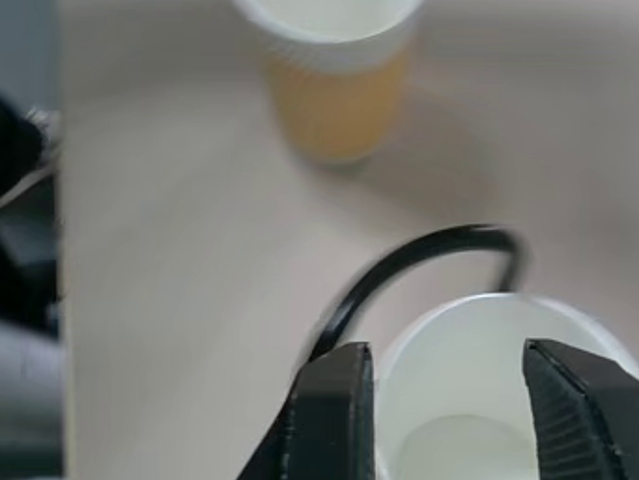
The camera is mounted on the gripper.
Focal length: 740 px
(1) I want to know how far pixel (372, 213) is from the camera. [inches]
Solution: about 12.6 inches
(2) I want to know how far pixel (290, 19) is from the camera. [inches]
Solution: about 11.5 inches
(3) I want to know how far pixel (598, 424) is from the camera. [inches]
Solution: about 2.9 inches
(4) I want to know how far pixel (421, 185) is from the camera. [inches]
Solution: about 12.8 inches
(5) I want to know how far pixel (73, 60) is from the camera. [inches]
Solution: about 13.9 inches
